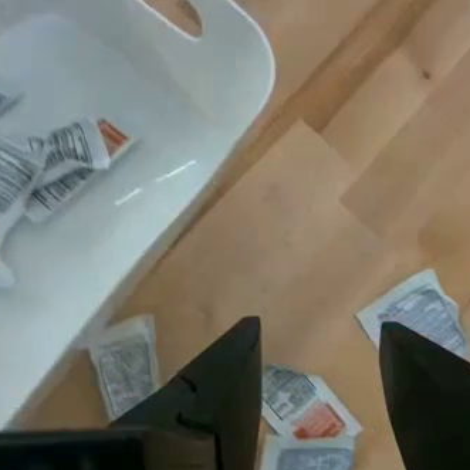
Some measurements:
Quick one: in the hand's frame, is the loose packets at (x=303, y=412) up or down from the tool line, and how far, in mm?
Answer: 85mm down
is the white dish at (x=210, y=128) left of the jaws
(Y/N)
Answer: Y
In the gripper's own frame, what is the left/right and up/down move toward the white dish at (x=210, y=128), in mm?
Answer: 46mm left, then 40mm up
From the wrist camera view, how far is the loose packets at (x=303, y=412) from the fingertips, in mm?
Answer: roughly 118mm
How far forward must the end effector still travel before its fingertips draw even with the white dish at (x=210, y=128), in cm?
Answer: roughly 13.1cm
